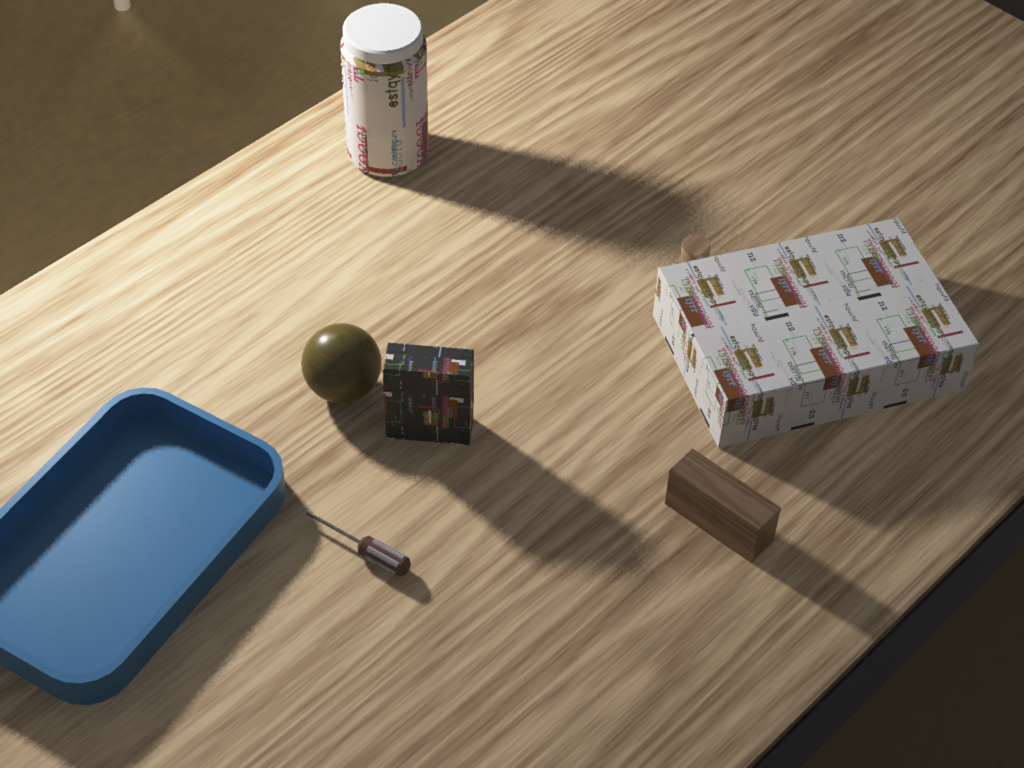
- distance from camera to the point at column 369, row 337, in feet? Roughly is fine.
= 5
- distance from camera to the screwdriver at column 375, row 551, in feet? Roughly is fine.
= 5
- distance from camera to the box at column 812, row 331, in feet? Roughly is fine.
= 5
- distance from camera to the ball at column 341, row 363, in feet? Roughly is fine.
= 5
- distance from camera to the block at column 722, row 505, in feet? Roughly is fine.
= 5
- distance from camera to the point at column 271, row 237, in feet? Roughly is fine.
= 5
